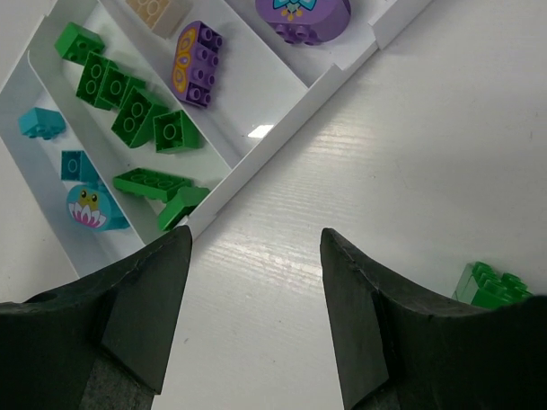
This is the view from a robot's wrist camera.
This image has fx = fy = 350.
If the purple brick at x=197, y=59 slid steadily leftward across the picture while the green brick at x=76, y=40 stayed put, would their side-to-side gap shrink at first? yes
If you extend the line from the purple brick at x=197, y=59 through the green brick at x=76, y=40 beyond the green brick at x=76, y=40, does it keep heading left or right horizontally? left
